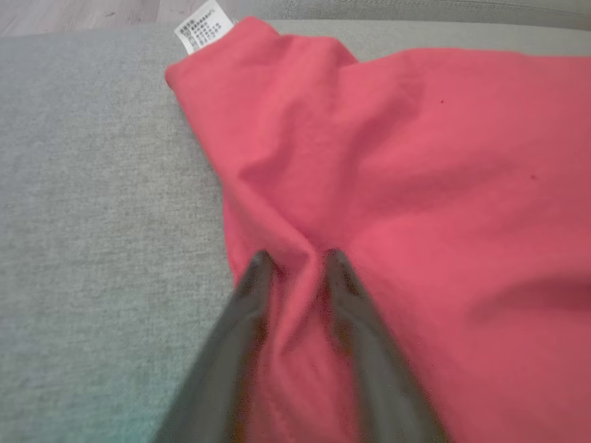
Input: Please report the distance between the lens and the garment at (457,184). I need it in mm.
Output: Around 107mm.
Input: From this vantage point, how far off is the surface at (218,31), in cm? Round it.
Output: I'd estimate 15cm.
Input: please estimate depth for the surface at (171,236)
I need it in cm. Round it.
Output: 11cm.
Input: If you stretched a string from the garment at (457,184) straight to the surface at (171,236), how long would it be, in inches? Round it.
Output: My estimate is 4in.
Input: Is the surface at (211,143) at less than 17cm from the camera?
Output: Yes
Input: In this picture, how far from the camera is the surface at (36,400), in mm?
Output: 83mm, roughly.
